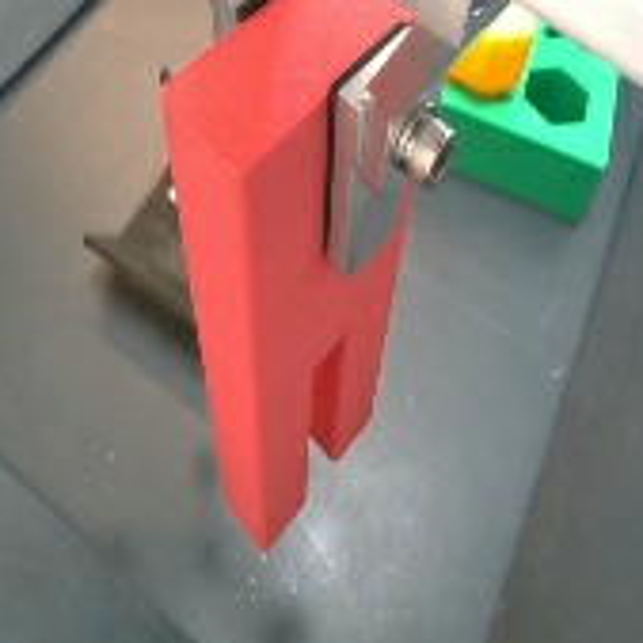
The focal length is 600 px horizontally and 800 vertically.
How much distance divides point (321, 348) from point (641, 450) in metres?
0.265

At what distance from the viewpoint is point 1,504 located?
13.44 inches

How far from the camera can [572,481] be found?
1.224ft

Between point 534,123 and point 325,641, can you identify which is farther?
point 534,123

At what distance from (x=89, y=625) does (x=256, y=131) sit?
0.273 meters

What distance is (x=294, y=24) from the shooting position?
12.3cm

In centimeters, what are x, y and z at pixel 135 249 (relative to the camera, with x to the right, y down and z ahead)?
(-14.1, -4.1, 44.1)

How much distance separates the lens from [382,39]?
0.121m

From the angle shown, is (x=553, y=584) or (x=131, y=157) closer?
(x=553, y=584)

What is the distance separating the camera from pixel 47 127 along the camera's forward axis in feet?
1.626

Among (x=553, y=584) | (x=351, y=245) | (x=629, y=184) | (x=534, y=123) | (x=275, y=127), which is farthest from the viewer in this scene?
(x=629, y=184)

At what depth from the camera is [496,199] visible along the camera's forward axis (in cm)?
49.2

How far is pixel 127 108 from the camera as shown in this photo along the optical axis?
510 millimetres

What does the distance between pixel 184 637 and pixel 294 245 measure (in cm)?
26.2

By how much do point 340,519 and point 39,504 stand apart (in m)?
0.186

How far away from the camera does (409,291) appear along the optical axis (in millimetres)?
452

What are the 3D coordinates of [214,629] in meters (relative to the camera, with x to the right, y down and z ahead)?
(-0.063, 0.136, 0.347)

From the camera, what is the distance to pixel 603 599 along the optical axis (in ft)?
1.050

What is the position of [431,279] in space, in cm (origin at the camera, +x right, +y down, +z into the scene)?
(8.3, -2.4, 45.7)

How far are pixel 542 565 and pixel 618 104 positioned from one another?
0.345 metres

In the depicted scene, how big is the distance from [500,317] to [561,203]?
0.095 m

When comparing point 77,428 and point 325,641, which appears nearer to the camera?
point 325,641

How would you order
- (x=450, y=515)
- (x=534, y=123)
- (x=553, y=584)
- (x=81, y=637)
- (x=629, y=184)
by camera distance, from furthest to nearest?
(x=629, y=184) > (x=534, y=123) > (x=450, y=515) > (x=553, y=584) > (x=81, y=637)
